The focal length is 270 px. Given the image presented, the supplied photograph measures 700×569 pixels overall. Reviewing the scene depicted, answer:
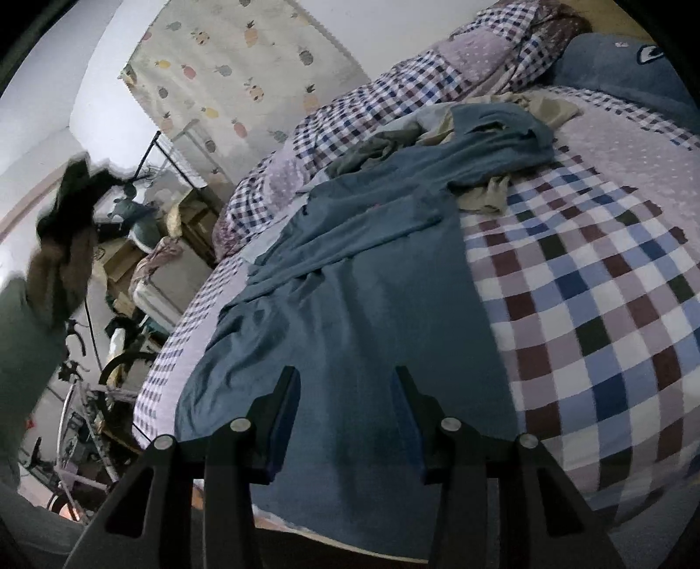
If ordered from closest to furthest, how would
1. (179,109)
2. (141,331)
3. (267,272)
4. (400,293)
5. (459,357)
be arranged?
(459,357) < (400,293) < (267,272) < (179,109) < (141,331)

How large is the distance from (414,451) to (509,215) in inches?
12.15

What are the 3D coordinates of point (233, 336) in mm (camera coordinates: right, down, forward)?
(-189, 54, 424)

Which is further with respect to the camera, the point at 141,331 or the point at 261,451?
the point at 141,331

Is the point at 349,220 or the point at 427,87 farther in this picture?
the point at 427,87

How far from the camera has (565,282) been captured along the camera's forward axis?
160 mm

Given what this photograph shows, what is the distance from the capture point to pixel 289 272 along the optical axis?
0.48 metres

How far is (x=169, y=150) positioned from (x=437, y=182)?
5.758ft

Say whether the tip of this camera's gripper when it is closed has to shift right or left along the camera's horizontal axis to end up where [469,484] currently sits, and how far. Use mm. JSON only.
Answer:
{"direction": "right", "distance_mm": 29}

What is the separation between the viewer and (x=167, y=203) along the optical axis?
1463mm

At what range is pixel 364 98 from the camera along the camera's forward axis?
746mm

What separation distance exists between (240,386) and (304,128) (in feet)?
3.25

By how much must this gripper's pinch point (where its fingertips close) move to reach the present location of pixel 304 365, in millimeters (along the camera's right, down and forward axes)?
(-45, 29, 149)

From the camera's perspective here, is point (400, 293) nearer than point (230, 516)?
No

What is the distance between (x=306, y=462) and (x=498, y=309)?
21.1cm

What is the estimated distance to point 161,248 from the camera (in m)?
1.22

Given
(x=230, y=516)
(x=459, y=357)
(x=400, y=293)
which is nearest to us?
(x=230, y=516)

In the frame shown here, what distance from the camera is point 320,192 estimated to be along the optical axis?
1.825 feet

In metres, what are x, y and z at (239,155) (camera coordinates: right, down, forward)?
(-0.638, -0.898, 1.356)

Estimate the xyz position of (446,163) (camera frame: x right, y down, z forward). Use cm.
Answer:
(16.7, -23.3, 37.9)

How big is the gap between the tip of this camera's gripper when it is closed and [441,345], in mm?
96

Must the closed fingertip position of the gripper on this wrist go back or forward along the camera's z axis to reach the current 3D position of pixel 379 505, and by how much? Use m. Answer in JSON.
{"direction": "forward", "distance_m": 0.024}

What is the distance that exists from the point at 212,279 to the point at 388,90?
98.6 cm

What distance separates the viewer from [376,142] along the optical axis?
54.3cm

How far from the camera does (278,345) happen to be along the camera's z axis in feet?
1.09

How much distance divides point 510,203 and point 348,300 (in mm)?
246

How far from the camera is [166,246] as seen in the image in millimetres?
1240
